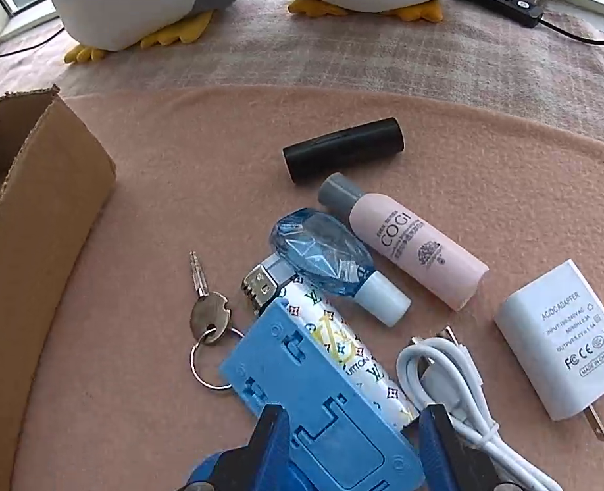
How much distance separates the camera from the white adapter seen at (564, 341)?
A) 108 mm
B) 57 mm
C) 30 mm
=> A) 108 mm
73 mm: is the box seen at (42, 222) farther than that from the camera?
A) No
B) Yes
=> B) Yes
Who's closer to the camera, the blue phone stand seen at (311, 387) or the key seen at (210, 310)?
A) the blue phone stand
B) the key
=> A) the blue phone stand
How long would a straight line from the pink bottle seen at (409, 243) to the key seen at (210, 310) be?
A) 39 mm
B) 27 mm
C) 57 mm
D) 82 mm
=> D) 82 mm
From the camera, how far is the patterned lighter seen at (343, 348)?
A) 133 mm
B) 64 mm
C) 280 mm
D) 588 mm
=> A) 133 mm
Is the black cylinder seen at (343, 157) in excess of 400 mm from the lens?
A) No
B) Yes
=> A) No
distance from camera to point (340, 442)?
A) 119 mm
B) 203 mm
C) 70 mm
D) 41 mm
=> A) 119 mm
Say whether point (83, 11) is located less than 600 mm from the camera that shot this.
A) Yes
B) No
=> A) Yes
